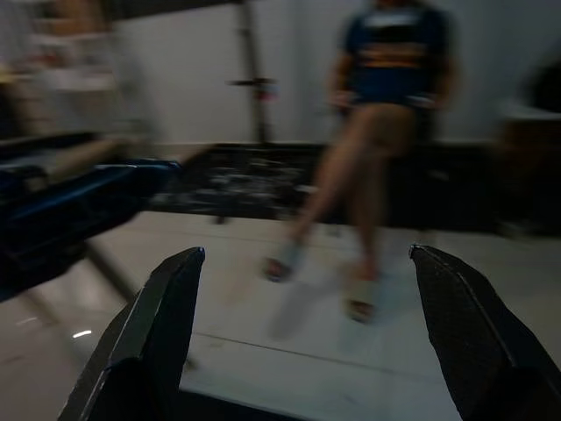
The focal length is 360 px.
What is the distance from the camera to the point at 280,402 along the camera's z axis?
92.0 centimetres

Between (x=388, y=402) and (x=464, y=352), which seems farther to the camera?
(x=388, y=402)

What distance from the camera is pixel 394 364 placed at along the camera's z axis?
94.4 cm

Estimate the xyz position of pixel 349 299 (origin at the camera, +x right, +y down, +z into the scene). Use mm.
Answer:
(213, 294, 1095)

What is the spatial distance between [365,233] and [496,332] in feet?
3.503

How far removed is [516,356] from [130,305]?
0.254 ft

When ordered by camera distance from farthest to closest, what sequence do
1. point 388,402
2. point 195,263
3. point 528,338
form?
point 388,402, point 195,263, point 528,338

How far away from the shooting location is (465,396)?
0.248ft

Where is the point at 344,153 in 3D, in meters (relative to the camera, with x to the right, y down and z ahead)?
(0.184, -0.142, 1.014)

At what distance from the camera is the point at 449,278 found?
0.286ft

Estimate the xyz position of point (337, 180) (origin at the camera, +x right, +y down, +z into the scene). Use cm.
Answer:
(16.4, -6.9, 103.1)

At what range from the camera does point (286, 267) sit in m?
1.000

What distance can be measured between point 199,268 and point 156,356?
0.038 metres

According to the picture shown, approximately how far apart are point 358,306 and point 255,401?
389mm

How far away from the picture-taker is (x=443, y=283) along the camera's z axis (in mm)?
89

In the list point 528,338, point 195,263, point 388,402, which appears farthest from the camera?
point 388,402

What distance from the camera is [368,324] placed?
1.055 meters

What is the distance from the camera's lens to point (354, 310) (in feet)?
3.484

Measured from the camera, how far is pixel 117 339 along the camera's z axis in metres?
0.069

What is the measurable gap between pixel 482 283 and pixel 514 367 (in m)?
0.022

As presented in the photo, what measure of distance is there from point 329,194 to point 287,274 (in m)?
0.260

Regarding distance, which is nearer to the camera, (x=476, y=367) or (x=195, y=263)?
(x=476, y=367)

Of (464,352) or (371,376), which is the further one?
(371,376)
